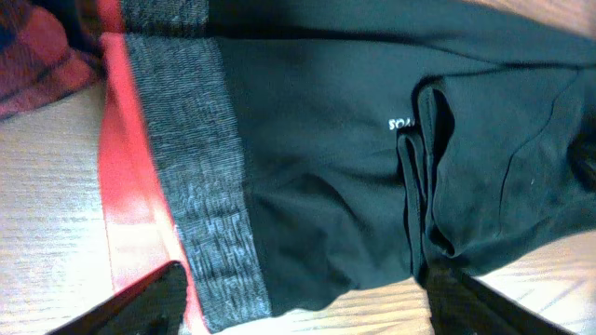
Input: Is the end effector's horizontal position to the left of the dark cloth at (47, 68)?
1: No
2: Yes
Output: 1
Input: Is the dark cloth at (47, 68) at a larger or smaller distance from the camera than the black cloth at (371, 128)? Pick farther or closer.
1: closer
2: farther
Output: 1
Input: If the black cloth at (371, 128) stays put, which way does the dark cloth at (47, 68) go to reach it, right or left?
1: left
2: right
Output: 2
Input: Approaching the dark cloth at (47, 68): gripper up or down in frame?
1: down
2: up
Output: 2
